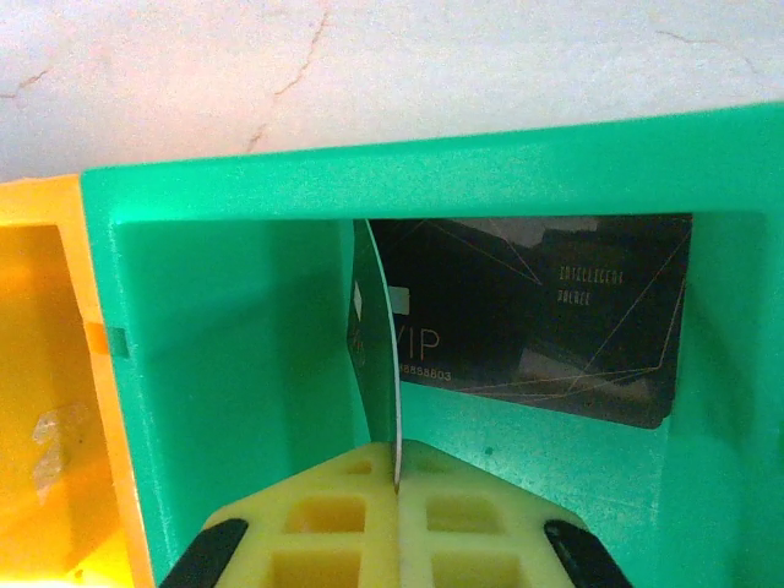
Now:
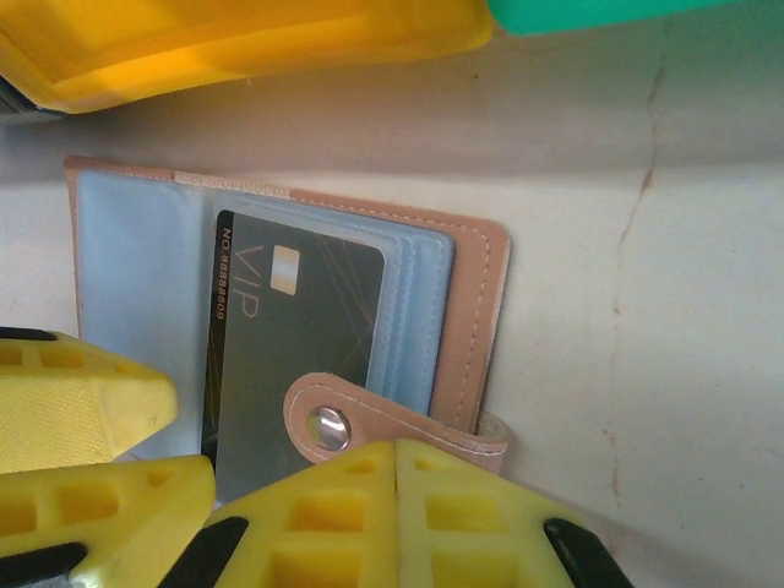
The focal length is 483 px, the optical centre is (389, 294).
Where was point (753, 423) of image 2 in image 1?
out of view
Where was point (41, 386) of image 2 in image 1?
out of view
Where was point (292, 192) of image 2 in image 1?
out of view
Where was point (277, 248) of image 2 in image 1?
out of view
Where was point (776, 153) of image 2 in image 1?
out of view
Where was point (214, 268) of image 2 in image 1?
out of view
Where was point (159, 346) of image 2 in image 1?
out of view
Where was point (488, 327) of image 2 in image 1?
out of view
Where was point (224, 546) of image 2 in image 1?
on the gripper
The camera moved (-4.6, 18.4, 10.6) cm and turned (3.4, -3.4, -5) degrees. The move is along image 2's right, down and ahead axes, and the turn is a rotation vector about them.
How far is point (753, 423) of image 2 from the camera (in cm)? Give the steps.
In image 1: out of view, so can't triangulate
Estimated depth ≈ 7.9 cm
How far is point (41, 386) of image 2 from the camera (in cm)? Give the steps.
In image 1: out of view, so can't triangulate
Estimated depth ≈ 11.8 cm
